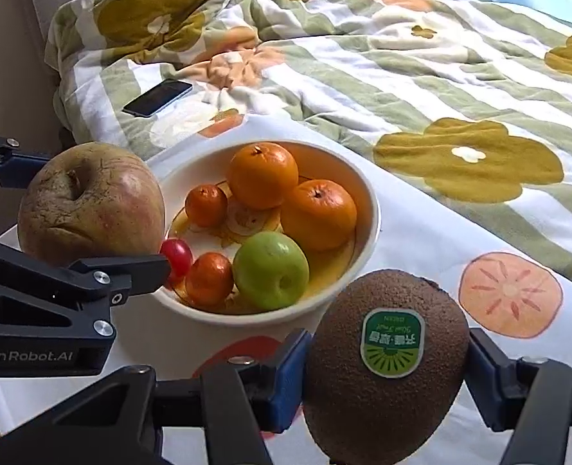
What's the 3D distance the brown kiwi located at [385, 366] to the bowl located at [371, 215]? about 25.2 cm
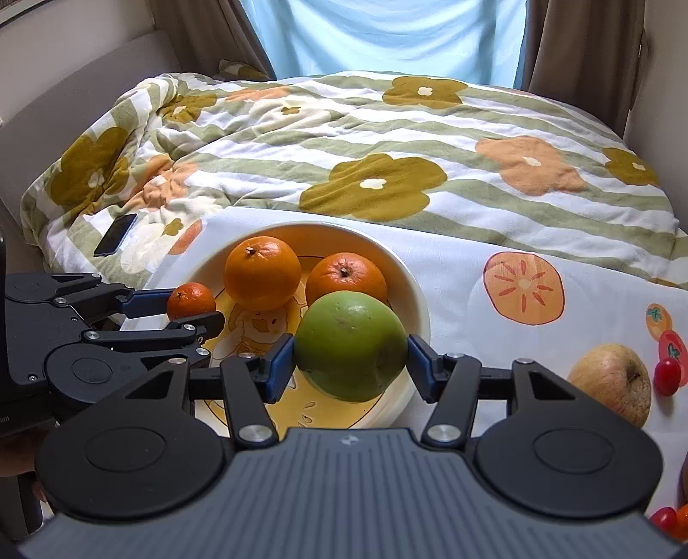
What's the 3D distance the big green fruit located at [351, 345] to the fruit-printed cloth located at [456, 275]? about 18.0 cm
